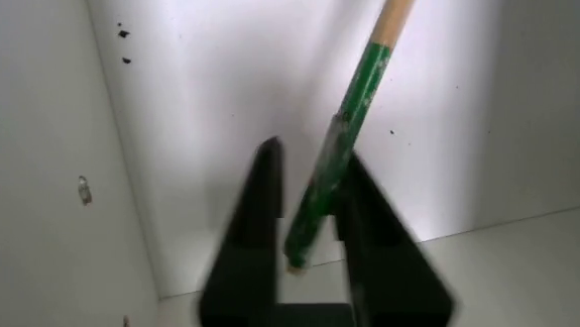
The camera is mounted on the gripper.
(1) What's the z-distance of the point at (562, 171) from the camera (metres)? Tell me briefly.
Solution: The camera is 0.244 m from the point at (562, 171).
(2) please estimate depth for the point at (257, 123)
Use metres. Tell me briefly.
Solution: I'd estimate 0.187 m.
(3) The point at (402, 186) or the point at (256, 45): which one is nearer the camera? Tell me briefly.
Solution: Looks like the point at (256, 45).
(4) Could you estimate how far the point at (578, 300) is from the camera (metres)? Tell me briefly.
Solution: Approximately 0.189 m.
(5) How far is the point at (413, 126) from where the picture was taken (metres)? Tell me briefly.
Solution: It's roughly 0.211 m from the lens.
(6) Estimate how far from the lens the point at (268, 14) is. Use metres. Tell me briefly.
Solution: About 0.169 m.
